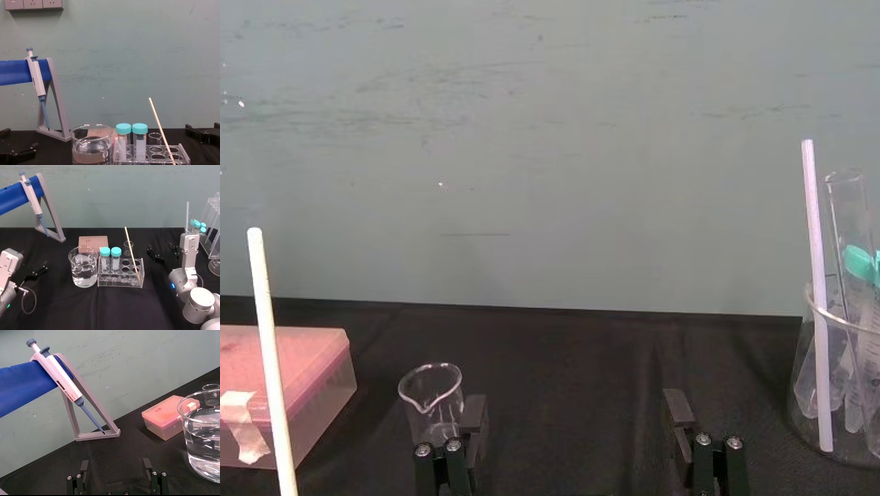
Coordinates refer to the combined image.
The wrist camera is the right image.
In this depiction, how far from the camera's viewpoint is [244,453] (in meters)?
0.263

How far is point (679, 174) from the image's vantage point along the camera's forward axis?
25.45 inches

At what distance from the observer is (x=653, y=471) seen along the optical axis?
0.865 ft

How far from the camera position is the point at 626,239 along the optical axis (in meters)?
0.696

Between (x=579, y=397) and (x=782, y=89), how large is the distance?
0.508m

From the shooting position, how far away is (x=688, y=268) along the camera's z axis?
0.700m

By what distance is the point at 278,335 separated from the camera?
31.7cm

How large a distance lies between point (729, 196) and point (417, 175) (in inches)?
19.17

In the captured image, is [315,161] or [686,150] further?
[315,161]

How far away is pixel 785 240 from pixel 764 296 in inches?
3.84

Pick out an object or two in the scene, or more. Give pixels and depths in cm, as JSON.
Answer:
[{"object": "thermometer", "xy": [272, 367], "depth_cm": 16.0}]

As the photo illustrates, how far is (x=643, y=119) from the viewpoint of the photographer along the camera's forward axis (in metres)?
0.624

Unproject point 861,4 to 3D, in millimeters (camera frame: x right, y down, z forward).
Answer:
(385, -301, 540)

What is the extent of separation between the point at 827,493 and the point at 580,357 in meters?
0.189

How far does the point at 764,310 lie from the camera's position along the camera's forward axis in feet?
2.327

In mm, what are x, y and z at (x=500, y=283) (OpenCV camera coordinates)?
(-87, 63, 762)

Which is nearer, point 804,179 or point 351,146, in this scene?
point 804,179
